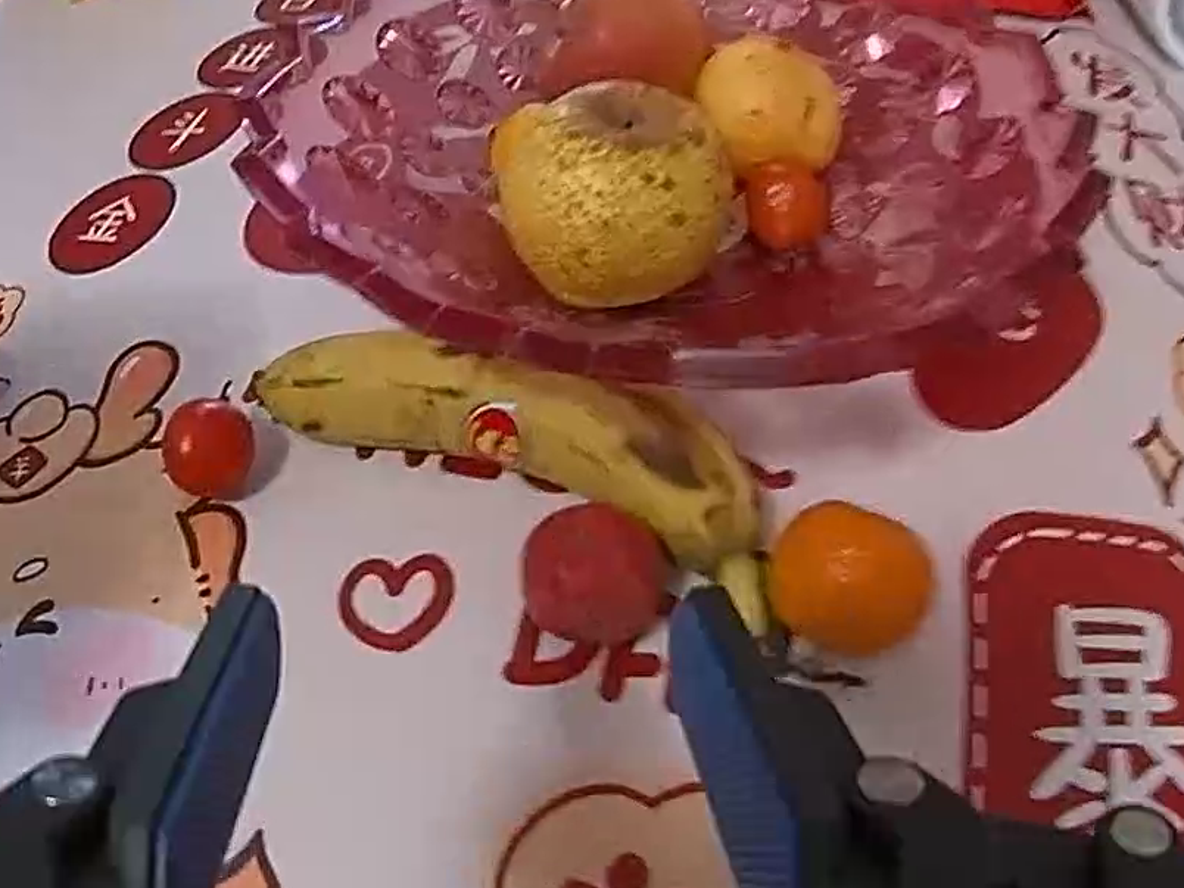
**Question:** For a two-finger grasp, how wide is the tomato located at (x=212, y=445)? Measure in m. Use a full sentence.
**Answer:** The width of the tomato located at (x=212, y=445) is 0.026 m.

**Question:** How far off is the small orange located at (x=850, y=578) from whoever took this picture? Measure in m. Use a full sentence.
**Answer:** As far as I can tell, the small orange located at (x=850, y=578) is 0.182 m from the camera.

**Question:** What's the range from the camera to the tomato located at (x=212, y=445)? Measure in m. Use a full sentence.
**Answer:** In this image, the depth of the tomato located at (x=212, y=445) is roughly 0.242 m.

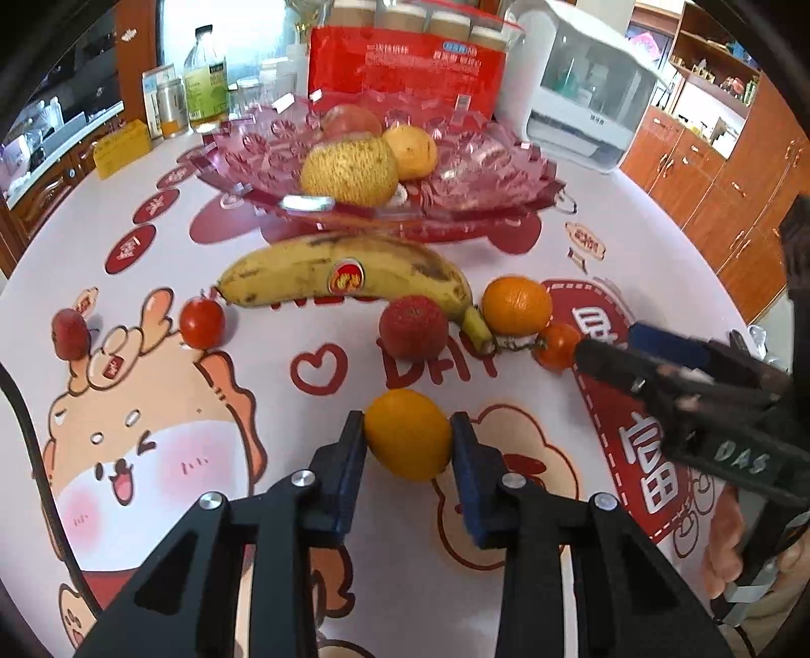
**Question:** How far off is the small orange fruit located at (x=516, y=304) from whoever took this picture? Measure in m. Use a full sentence.
**Answer:** As far as I can tell, the small orange fruit located at (x=516, y=304) is 0.156 m from the camera.

**Question:** What's the range from the camera to the small red fruit located at (x=414, y=327)? Measure in m. Use a full sentence.
**Answer:** In this image, the depth of the small red fruit located at (x=414, y=327) is roughly 0.146 m.

